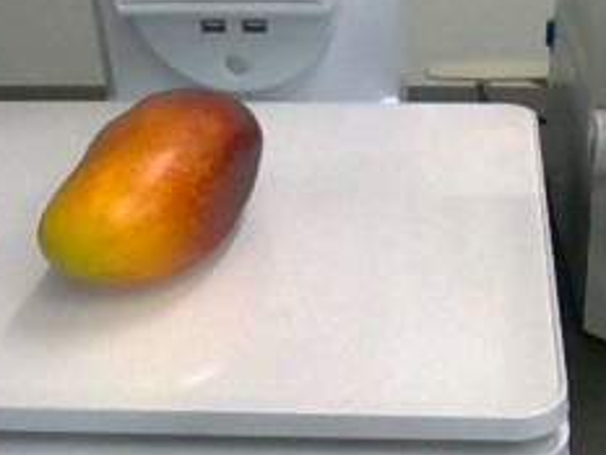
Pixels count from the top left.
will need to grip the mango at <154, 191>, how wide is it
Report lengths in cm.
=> 6.0 centimeters
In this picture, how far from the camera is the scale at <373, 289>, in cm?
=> 40.1 centimeters
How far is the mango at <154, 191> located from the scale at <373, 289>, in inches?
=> 3.5 inches
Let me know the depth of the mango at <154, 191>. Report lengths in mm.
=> 377 millimeters
